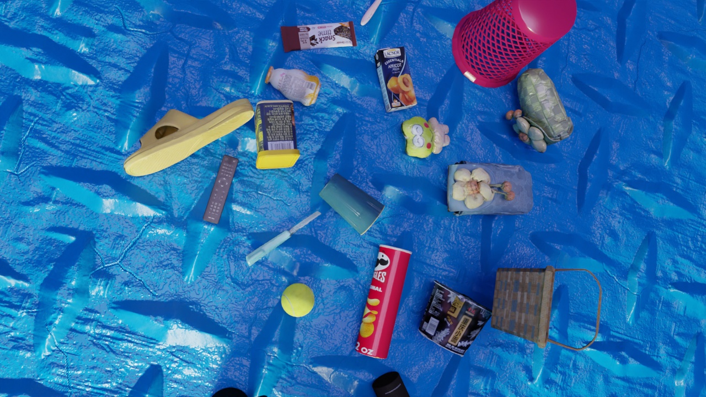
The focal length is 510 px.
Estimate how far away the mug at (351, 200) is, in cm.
103.4
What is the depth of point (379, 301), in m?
1.002
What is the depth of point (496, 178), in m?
1.022
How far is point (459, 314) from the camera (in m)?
0.987
